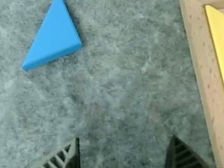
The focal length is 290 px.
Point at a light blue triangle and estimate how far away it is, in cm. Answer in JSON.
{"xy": [52, 35], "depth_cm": 15.3}
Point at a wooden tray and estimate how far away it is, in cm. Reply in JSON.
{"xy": [201, 60], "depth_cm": 14.4}
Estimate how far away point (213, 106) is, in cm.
13.9
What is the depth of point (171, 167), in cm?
10.7
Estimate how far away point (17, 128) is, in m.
0.15
